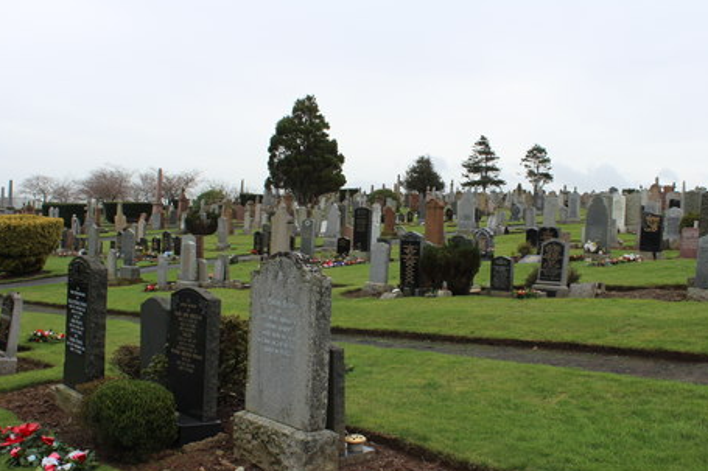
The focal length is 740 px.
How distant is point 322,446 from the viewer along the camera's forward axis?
7127 mm

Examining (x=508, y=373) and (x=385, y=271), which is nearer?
(x=508, y=373)

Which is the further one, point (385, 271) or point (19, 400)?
point (385, 271)

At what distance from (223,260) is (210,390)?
18.0 metres

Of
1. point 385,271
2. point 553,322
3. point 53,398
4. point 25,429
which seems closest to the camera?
point 25,429

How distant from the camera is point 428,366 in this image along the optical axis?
12.0 m

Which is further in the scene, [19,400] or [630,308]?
[630,308]

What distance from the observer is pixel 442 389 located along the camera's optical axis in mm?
10304

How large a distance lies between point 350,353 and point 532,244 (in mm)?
16717

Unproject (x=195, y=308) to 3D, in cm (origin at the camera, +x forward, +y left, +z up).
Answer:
(864, 185, -86)

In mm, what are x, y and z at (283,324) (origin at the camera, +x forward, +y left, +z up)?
(7528, 714, -906)

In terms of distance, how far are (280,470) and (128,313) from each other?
14847 mm

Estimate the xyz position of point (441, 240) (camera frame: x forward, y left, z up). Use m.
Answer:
(29.76, -3.50, -0.20)

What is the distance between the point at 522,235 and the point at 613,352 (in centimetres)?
2670

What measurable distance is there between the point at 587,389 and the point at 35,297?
66.6ft

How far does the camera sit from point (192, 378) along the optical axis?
852 cm

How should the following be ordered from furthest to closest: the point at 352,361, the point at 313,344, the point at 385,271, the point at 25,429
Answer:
the point at 385,271 → the point at 352,361 → the point at 25,429 → the point at 313,344

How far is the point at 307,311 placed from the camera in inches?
285

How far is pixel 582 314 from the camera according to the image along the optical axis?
1557 cm

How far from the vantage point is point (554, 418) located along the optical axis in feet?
28.1

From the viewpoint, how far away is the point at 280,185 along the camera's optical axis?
72.9m

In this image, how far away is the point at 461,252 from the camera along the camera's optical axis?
20.4 meters

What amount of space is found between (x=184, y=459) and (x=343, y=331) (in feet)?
29.2
